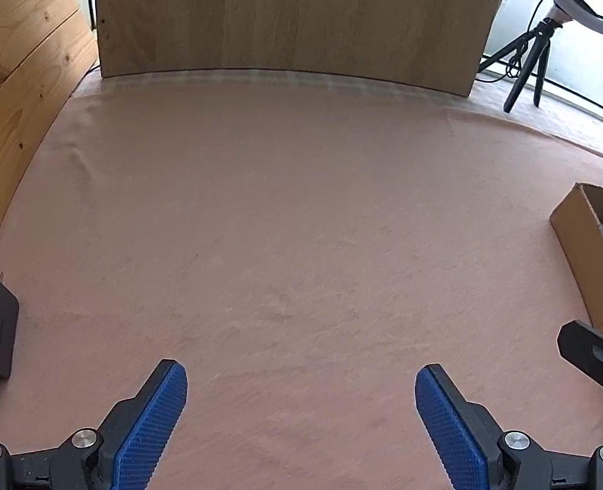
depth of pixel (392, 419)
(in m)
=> Its depth is about 0.200m.
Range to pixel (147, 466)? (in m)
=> Around 0.070m.
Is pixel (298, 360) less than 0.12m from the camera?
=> no
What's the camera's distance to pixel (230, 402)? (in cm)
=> Maybe 19.4cm.
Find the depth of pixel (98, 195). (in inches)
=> Looks like 10.5in.
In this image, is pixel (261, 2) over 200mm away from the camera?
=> yes
